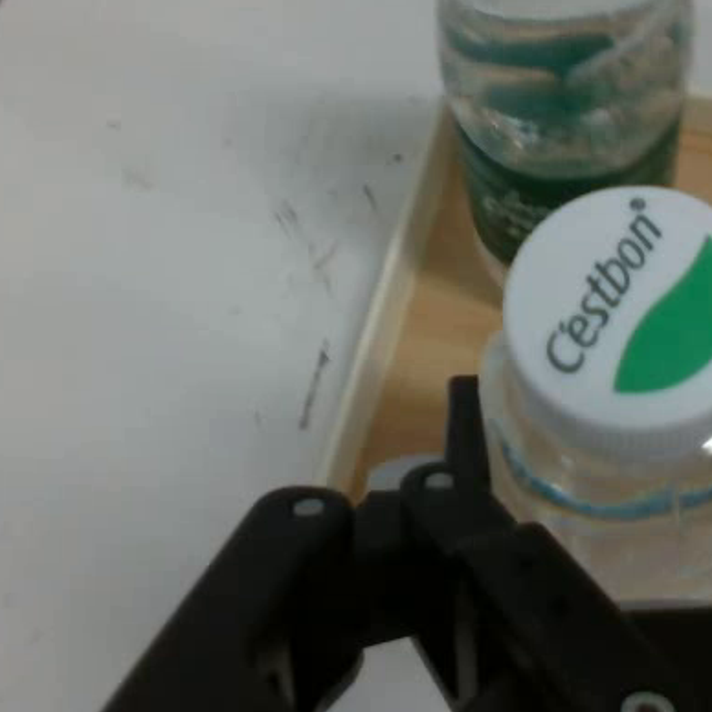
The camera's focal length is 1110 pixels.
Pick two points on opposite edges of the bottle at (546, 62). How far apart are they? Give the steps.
Real size ~ 5.7 cm
Edges: (441, 62), (687, 62)
Size in pixels = 687 - 441 = 246 px
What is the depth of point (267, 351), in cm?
37.9
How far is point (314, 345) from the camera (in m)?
0.378
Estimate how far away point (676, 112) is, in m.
0.270
